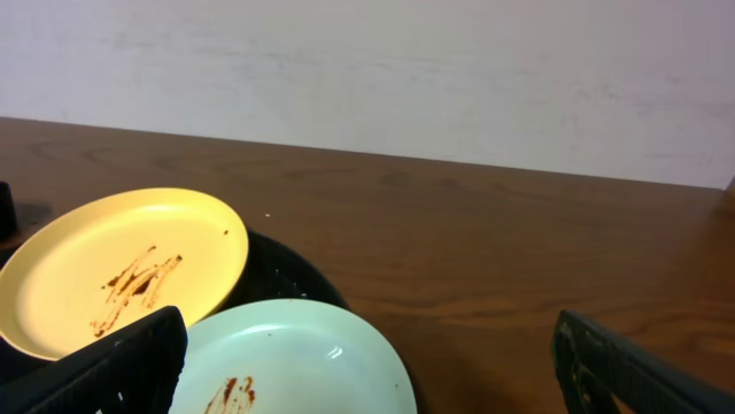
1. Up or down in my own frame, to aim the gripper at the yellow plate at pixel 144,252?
down
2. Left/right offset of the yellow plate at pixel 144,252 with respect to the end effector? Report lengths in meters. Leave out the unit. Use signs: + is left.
+0.199
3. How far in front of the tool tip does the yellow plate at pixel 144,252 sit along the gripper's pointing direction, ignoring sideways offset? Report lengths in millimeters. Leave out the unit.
212
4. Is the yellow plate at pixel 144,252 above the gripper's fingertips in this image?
yes
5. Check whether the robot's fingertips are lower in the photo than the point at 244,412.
no
